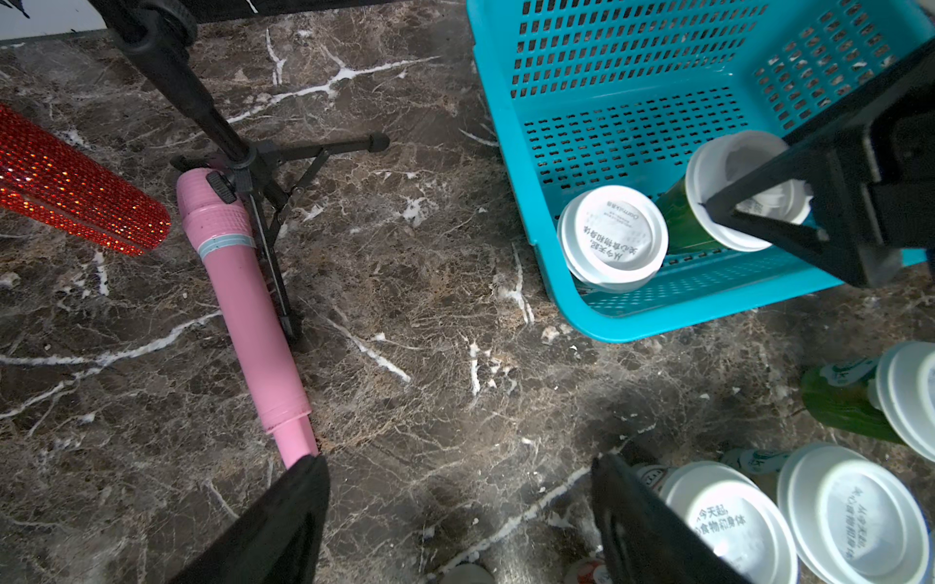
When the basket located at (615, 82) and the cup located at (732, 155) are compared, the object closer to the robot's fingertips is the cup.
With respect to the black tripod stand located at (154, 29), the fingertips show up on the right side of the frame.
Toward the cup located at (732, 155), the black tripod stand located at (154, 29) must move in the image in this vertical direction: down.
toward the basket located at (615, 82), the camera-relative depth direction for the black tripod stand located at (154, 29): farther
